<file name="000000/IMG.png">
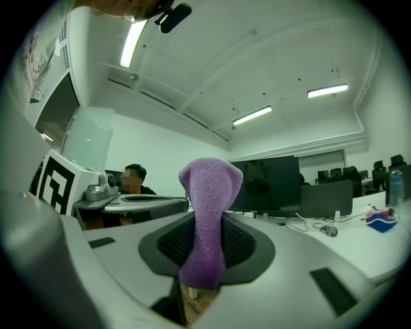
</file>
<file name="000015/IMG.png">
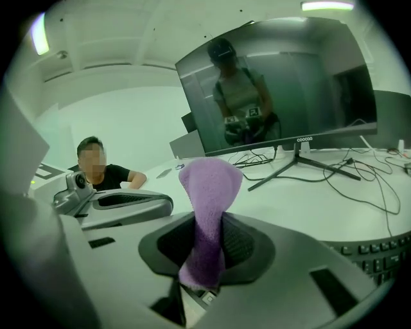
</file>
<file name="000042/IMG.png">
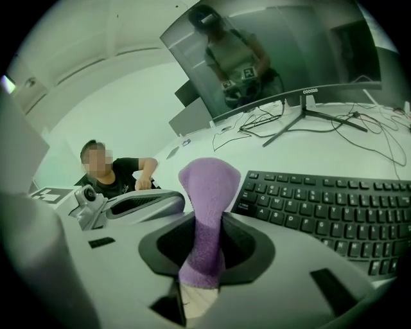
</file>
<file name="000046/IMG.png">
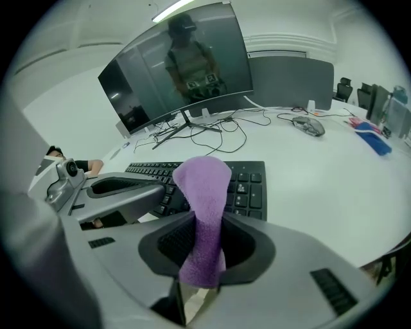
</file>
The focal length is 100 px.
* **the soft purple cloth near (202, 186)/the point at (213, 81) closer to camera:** the soft purple cloth near (202, 186)
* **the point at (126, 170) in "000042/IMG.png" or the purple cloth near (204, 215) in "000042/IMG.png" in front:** the purple cloth near (204, 215) in "000042/IMG.png"
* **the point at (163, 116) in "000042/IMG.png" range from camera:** 1.82 m
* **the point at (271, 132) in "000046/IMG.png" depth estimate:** 0.25 m
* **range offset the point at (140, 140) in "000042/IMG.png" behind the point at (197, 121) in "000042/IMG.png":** 0.85 m
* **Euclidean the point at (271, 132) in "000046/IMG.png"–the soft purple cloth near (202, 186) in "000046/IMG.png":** 0.28 m
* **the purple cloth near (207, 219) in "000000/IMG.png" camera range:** 0.09 m
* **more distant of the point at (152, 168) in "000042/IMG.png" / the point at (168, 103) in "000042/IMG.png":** the point at (168, 103) in "000042/IMG.png"
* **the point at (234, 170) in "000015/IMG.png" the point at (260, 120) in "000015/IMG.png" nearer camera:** the point at (234, 170) in "000015/IMG.png"
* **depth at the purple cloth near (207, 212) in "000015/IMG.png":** 0.09 m
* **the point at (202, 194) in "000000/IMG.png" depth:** 0.10 m
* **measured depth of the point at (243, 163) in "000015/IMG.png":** 0.45 m
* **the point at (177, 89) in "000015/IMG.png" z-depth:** 2.26 m
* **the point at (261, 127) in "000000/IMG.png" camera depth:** 3.26 m
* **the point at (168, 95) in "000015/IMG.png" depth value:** 2.10 m
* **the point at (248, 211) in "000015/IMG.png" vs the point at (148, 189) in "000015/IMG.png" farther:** the point at (148, 189) in "000015/IMG.png"
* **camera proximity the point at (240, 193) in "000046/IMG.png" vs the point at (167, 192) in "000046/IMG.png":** the point at (240, 193) in "000046/IMG.png"
